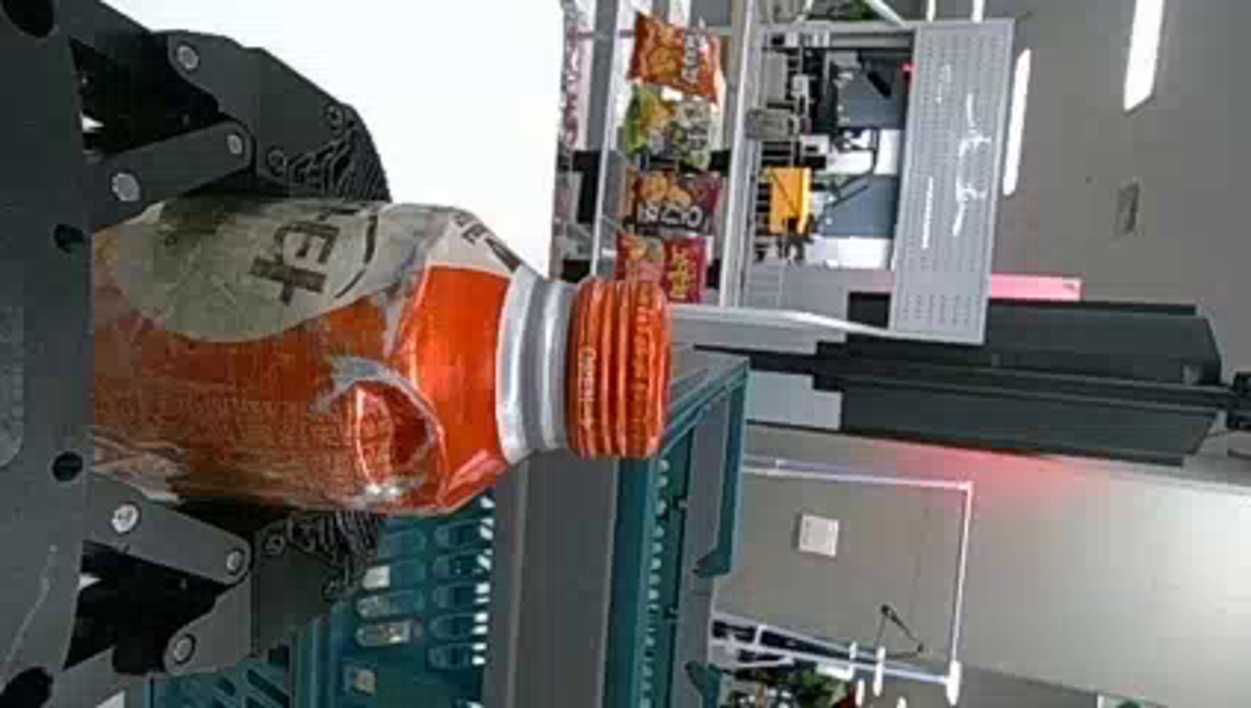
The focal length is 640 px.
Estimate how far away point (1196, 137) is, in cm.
301.4
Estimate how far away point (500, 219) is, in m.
0.621
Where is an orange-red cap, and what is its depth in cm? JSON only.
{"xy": [624, 323], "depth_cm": 13.0}
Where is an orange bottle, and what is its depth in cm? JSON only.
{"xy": [346, 361], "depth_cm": 11.5}
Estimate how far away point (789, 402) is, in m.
2.214
